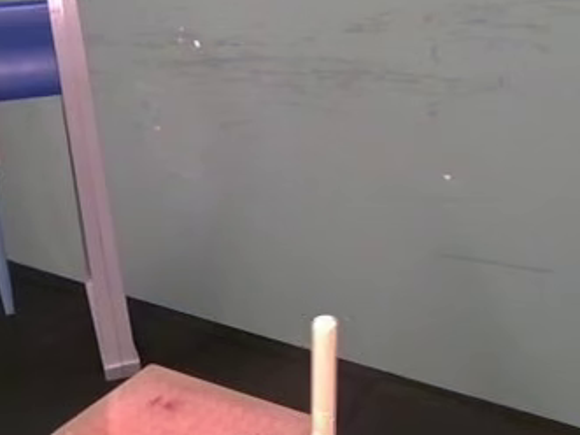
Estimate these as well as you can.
**Question:** How much farther than point x=545, y=23 is point x=132, y=223 from the camera? Tell me briefly.
**Answer:** Depth difference is 0.386 m.

**Question:** Pick the farther one: point x=128, y=246 or point x=290, y=16. Tell me briefly.
**Answer:** Point x=128, y=246, I'd say.

**Question:** Checking: how far is point x=237, y=162 from my camera right now? Tell me briefly.
**Answer:** Somewhere near 0.867 m.

**Question:** Depth of point x=328, y=185 minus depth of point x=524, y=160? Tell me briefly.
**Answer:** Close to 0.132 m.

